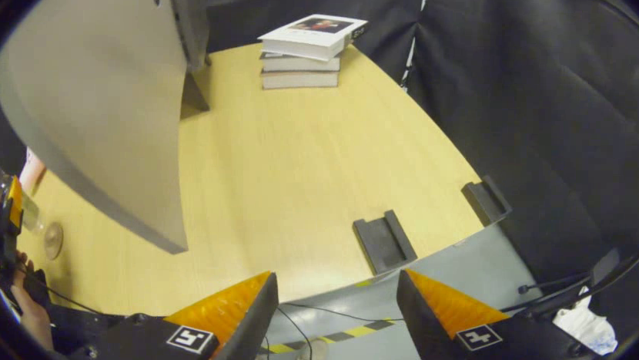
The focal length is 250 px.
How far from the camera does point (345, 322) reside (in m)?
0.824

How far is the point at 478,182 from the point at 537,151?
653 mm

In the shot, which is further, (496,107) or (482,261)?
(482,261)

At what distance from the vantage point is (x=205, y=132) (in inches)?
16.41

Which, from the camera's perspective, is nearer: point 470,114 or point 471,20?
point 471,20

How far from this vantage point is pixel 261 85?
498 millimetres

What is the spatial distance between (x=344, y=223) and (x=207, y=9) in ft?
2.747

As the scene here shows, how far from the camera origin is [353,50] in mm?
605

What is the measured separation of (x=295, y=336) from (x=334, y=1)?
1.430 metres

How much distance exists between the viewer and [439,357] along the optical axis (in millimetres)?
62

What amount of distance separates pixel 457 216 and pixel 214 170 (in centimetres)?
36.9

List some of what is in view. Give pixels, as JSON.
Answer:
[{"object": "cabinet door", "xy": [98, 99]}]

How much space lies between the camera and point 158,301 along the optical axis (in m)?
0.236

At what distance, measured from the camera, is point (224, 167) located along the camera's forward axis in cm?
36.5

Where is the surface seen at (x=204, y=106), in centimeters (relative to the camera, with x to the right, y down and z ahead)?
(-24.5, -17.5, 46.4)

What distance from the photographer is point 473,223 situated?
297 millimetres

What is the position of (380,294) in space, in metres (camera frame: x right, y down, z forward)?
(0.245, 0.529, 0.893)

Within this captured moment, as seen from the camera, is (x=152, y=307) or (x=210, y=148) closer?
(x=152, y=307)
